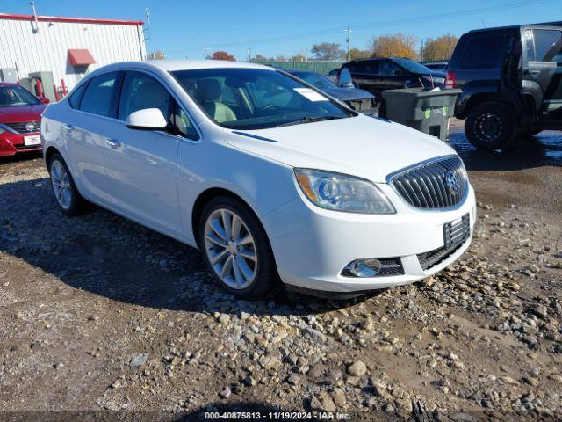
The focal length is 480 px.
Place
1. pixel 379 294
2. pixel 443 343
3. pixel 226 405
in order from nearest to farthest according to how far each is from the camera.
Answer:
pixel 226 405 < pixel 443 343 < pixel 379 294

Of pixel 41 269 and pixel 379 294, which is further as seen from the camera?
pixel 41 269

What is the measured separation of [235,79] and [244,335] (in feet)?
7.15

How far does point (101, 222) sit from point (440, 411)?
3988 mm

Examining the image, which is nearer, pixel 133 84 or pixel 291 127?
pixel 291 127

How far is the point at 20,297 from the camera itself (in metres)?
3.61

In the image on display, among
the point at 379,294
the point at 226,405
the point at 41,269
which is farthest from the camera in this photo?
the point at 41,269

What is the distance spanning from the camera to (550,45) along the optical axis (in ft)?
25.0

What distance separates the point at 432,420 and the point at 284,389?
2.43 ft

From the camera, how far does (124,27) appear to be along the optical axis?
86.3 feet

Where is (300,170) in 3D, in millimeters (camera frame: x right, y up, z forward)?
(117, 236, 2830)

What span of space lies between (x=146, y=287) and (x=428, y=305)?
2077 mm

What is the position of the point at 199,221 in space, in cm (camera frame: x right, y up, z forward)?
(-59, -7, 349)

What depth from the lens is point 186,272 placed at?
3.87 metres

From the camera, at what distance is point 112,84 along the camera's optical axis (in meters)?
4.39

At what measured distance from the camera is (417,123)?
6.36 metres

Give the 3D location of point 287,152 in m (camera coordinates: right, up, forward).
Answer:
(0.04, 0.36, 2.98)

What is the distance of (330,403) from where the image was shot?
7.82 feet

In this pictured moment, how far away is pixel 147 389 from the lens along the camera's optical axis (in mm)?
2551

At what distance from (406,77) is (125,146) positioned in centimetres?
1178

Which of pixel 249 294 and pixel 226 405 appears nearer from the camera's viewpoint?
pixel 226 405

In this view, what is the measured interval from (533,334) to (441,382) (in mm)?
810

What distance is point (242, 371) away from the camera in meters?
2.67
